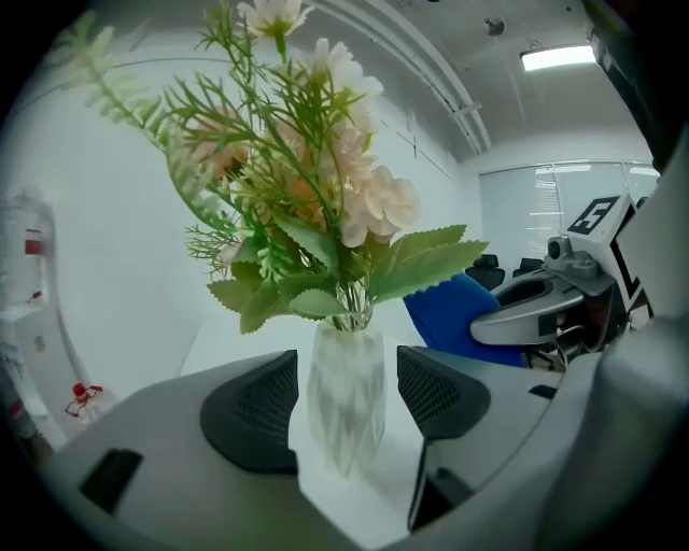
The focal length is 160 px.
From the camera, how far is the spot at 403,182? Use a full sentence.
Answer: From where the picture was taken, the spot at 403,182 is about 0.072 m away.
The spot at 450,336 from the spot at 256,279, distance? Use a full sentence.
Answer: The 3D distance between the spot at 450,336 and the spot at 256,279 comes to 0.170 m.
What distance is the spot at 256,279 from the camera at? Use a full sentence.
Answer: The z-distance from the camera to the spot at 256,279 is 0.075 m.
Which has the larger depth value, the spot at 450,336 or the spot at 310,143? Use a full sentence.
Answer: Seen from the camera, of the spot at 450,336 and the spot at 310,143 the further one is the spot at 450,336.
How far into the scene is the spot at 391,304, counting from the camera? Use a full sentence.
Answer: The camera is separated from the spot at 391,304 by 1.140 m.
